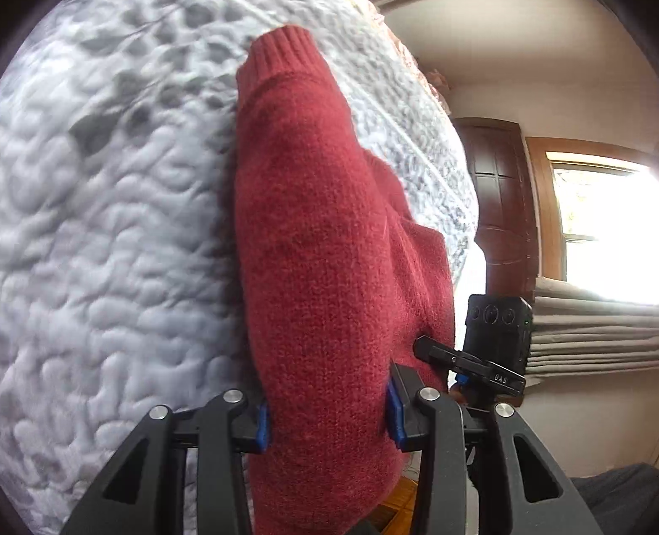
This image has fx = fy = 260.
Given the point at x=193, y=321 and the point at x=238, y=413, return the one closer to the camera.
[1] the point at x=238, y=413 [2] the point at x=193, y=321
Answer:
[1] the point at x=238, y=413
Farther one, the point at x=211, y=102 or the point at x=125, y=275?
[1] the point at x=125, y=275 [2] the point at x=211, y=102
Answer:
[2] the point at x=211, y=102
what is distance of the point at x=161, y=135 to the camera
[1] 18.7 centimeters [2] 3.4 centimeters [3] 10.7 centimeters [4] 6.1 centimeters
Answer:
[3] 10.7 centimeters
Depth of the point at x=218, y=165 from the viewer?
[1] 3.1 centimeters [2] 6.4 centimeters [3] 13.0 centimeters
Answer:
[3] 13.0 centimeters
Range to the point at x=232, y=127?
[1] 40.6 centimeters [2] 23.3 centimeters [3] 7.7 centimeters [4] 13.3 centimeters
Answer:
[4] 13.3 centimeters
